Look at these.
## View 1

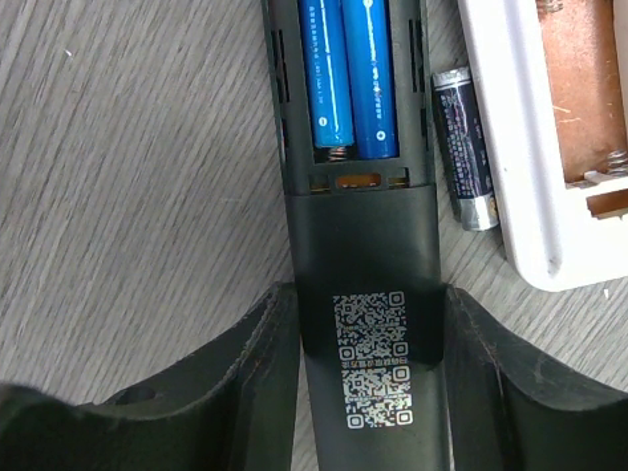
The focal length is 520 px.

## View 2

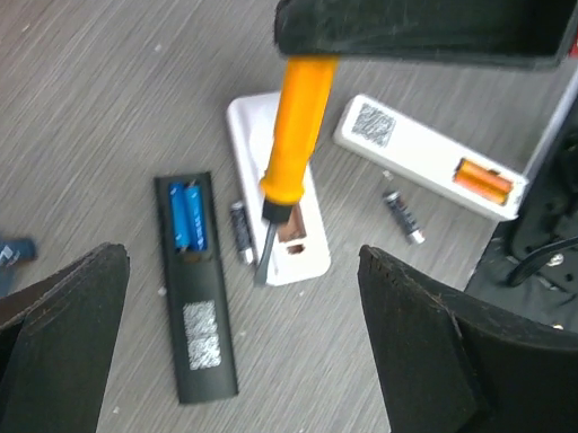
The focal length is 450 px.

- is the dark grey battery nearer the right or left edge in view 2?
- Right
